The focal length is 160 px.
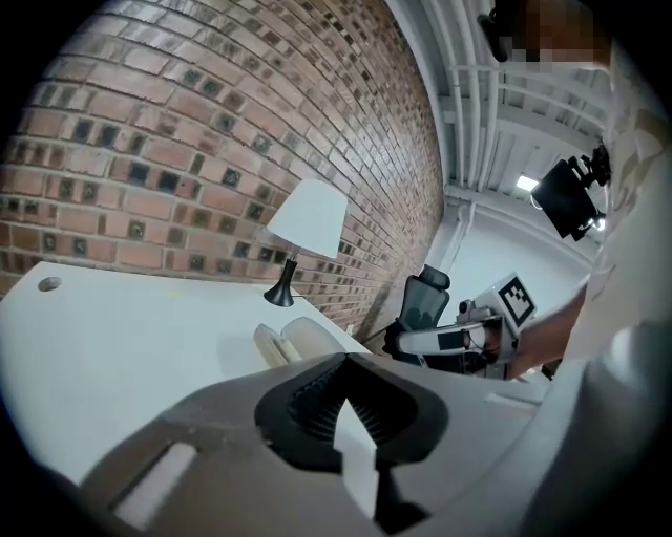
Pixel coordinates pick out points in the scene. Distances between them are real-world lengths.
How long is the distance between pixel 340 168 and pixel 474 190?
2.424 m

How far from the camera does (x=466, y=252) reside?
7.224ft

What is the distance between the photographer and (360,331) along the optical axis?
154.3 centimetres

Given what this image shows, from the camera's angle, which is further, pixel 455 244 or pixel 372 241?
pixel 455 244

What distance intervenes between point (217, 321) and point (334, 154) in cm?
64.0

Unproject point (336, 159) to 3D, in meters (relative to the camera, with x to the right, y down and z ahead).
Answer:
(-0.014, -0.431, 0.533)

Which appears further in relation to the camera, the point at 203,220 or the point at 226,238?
the point at 226,238

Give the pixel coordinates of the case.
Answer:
(300,338)

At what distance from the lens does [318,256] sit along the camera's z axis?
0.685 m

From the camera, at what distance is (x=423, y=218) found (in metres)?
1.645

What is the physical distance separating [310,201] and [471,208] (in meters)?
2.669

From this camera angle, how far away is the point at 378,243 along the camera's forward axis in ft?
3.464

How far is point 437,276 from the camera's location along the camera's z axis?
128.6 centimetres

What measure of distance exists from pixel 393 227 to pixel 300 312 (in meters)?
0.944

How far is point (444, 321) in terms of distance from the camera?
233.3 centimetres

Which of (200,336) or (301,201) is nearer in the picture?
(200,336)

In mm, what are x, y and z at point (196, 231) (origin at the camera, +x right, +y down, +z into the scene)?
(-364, -103, 315)

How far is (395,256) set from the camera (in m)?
1.397
